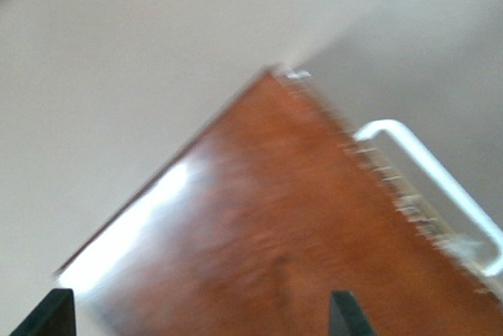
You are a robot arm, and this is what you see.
Input: How far past the fingertips, in the pointing direction, is the handle?
[a] 17.1 cm
[b] 35.9 cm
[c] 75.4 cm
[d] 158.4 cm
Output: [b] 35.9 cm
Input: Q: lateral offset of the handle from the end effector's fingertips.
[a] 21.5 cm left
[b] 21.5 cm right
Output: [b] 21.5 cm right
Input: From the end effector's own viewpoint, up or down to point at the handle?
[a] down
[b] up
Output: [b] up
